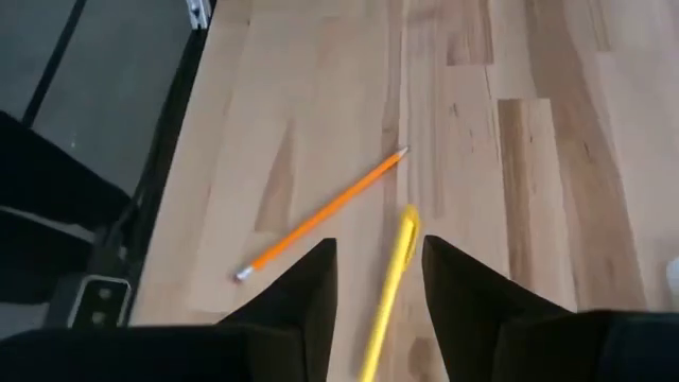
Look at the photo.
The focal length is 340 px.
How far is the fingertip position from the orange pencil (centimetres)? Tell me briefly. Answer: The straight-line distance between the gripper tips and the orange pencil is 19.1cm.
What left/right and up/down correction puts the yellow pen dead ahead of the jaws (centimetres)? Tell me briefly. Answer: You point straight at the yellow pen after moving 2.5cm right and 10.4cm down.
From the tips of the fingers, how far forward along the approach axis is the yellow pen (centimetres)? Tell me briefly. Answer: The gripper's remaining advance to be level with the yellow pen is 12.5cm.
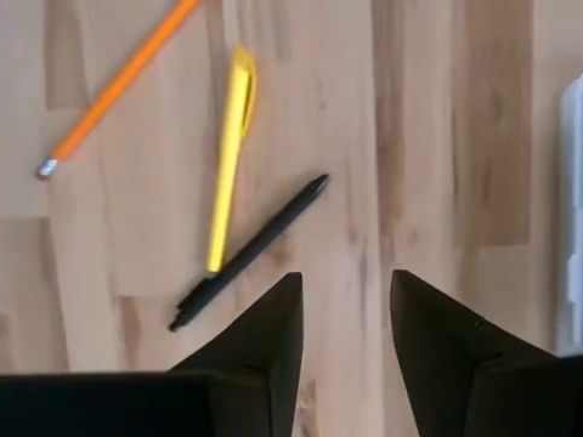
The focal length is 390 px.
How far is the fingertip position from the black pen near (252,253) (centimetres)? Tell me briefly. Answer: The straight-line distance between the gripper tips and the black pen near (252,253) is 14.3cm.
What left/right and up/down correction puts the orange pencil dead ahead of the jaws (centimetres)? Tell me briefly. Answer: You point straight at the orange pencil after moving 12.8cm left and 4.9cm up.
From the tips of the fingers, how far forward along the approach axis is the orange pencil (centimetres)? Tell me briefly. Answer: The gripper's remaining advance to be level with the orange pencil is 16.2cm.
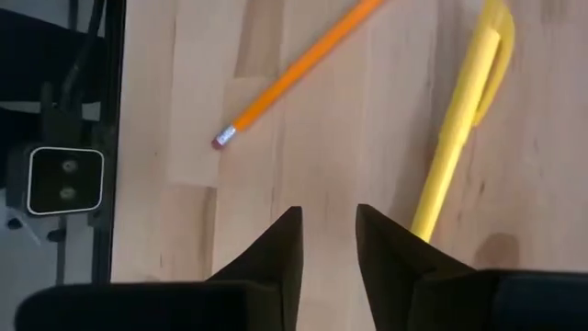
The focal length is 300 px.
How far is the fingertip position from the yellow pen near (457,138) (centimetres)? Tell me briefly. Answer: The straight-line distance between the gripper tips and the yellow pen near (457,138) is 7.1cm.
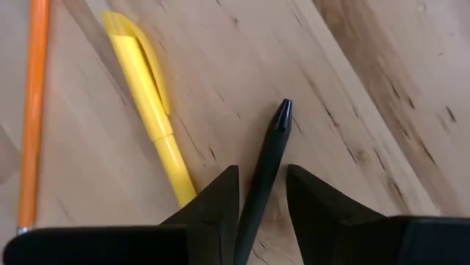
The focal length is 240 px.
How far is the fingertip position from the black pen (centimetres)? Tell me briefly. Answer: The straight-line distance between the gripper tips and the black pen is 2.9cm.
